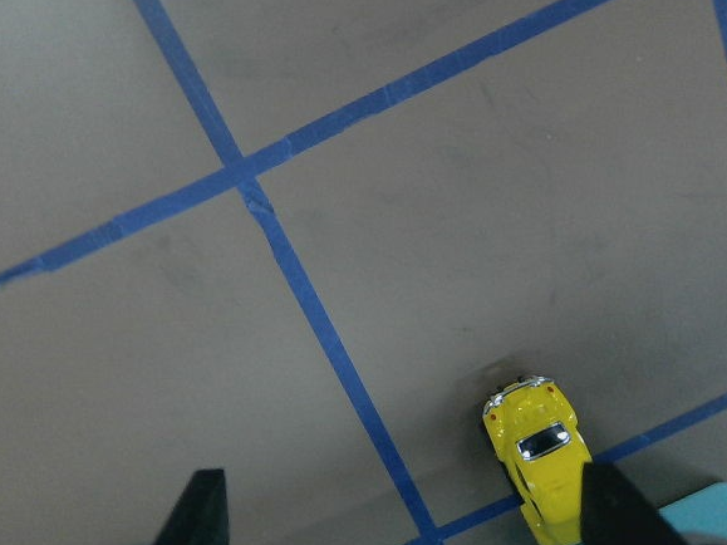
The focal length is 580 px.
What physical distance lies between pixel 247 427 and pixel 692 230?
0.235m

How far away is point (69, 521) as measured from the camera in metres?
0.293

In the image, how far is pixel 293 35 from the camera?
0.765ft

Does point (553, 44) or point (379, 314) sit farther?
point (379, 314)

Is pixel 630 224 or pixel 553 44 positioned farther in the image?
pixel 630 224

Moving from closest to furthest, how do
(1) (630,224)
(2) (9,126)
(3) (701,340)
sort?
1. (2) (9,126)
2. (1) (630,224)
3. (3) (701,340)

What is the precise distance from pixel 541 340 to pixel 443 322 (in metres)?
0.051

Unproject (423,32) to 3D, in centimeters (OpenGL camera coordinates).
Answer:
(2.5, 9.9, -23.8)

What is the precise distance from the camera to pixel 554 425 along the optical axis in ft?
0.866

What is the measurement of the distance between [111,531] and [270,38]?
25.3cm

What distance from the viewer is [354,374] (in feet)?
0.930

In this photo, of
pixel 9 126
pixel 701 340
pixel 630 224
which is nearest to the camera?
pixel 9 126

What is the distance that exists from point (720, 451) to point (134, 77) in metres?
0.349

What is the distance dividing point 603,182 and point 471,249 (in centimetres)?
6.7

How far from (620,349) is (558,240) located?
0.229ft

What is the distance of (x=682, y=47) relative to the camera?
0.820 ft

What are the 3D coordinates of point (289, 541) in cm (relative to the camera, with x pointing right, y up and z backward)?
(-3.9, -14.3, -30.9)

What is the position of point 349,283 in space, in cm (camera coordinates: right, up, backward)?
(-0.6, -0.5, -26.8)

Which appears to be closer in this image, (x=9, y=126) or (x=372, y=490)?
(x=9, y=126)

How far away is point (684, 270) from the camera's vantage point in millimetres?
283

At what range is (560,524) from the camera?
0.879ft

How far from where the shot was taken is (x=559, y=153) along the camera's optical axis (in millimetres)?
259

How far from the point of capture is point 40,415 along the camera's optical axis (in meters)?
0.273
